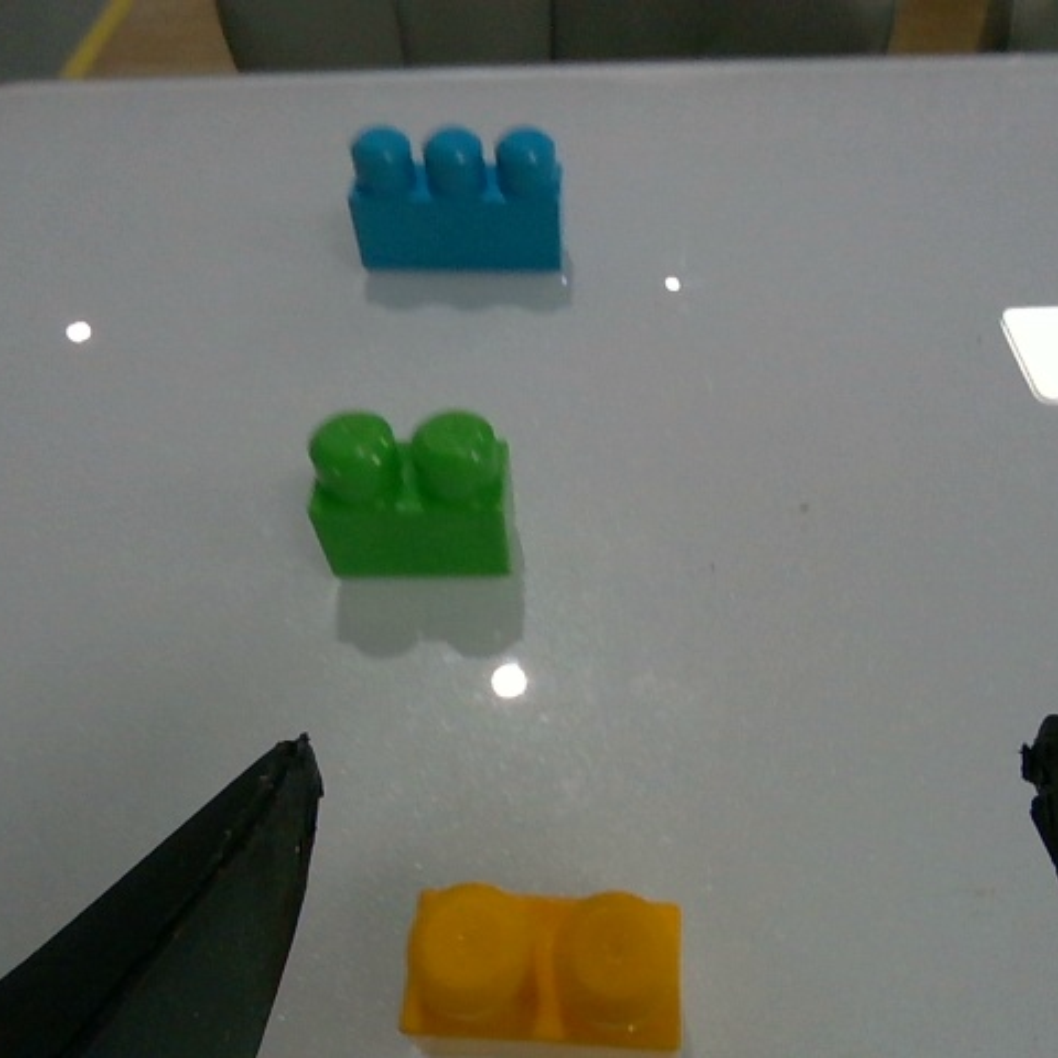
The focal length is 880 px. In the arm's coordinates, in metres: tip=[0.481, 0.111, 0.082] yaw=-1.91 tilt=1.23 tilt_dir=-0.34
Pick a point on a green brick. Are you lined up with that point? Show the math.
Green brick: pixel (411, 499)
Spot straight below the gripper: (598, 972)
Gap right in the picture: about -0.058 m
Gap up in the picture: about 0.145 m
Picture right, in the arm's axes = (cos(yaw), sin(yaw)) = (cos(-1.91), sin(-1.91)) = (-0.333, -0.943)
Picture up, in the arm's axes = (-sin(yaw), cos(yaw)) = (0.943, -0.333)
Move = gap right * picture right + gap up * picture up = -0.058 * (-0.333, -0.943) + 0.145 * (0.943, -0.333) = (0.156, 0.006) m
Target = tip + move = (0.481, 0.111) + (0.156, 0.006) = (0.637, 0.117) m
Distance to move = sqrt(0.156^2 + 0.006^2) = 0.156 m
Lined up (within 0.02 m)? 0.156 >= 0.02, so no
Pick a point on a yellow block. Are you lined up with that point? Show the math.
Yellow block: pixel (545, 966)
Spot straight below the gripper: (598, 972)
Gap right in the picture: about -0.011 m
Gap up in the picture: about 0.002 m
Picture right, in the arm's axes = (cos(yaw), sin(yaw)) = (cos(-1.91), sin(-1.91)) = (-0.333, -0.943)
Picture up, in the arm's axes = (-sin(yaw), cos(yaw)) = (0.943, -0.333)
Move = gap right * picture right + gap up * picture up = -0.011 * (-0.333, -0.943) + 0.002 * (0.943, -0.333) = (0.006, 0.010) m
Target = tip + move = (0.481, 0.111) + (0.006, 0.010) = (0.487, 0.121) m
Distance to move = sqrt(0.006^2 + 0.010^2) = 0.012 m
Lined up (within 0.02 m)? 0.012 < 0.02, so yes
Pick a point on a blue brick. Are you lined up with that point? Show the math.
Blue brick: pixel (455, 199)
Spot straight below the gripper: (598, 972)
Gap right in the picture: about -0.059 m
Gap up in the picture: about 0.322 m
Picture right, in the arm's axes = (cos(yaw), sin(yaw)) = (cos(-1.91), sin(-1.91)) = (-0.333, -0.943)
Picture up, in the arm's axes = (-sin(yaw), cos(yaw)) = (0.943, -0.333)
Move = gap right * picture right + gap up * picture up = -0.059 * (-0.333, -0.943) + 0.322 * (0.943, -0.333) = (0.323, -0.052) m
Target = tip + move = (0.481, 0.111) + (0.323, -0.052) = (0.804, 0.059) m
Distance to move = sqrt(0.323^2 + (-0.052)^2) = 0.327 m
Lined up (within 0.02 m)? 0.327 >= 0.02, so no
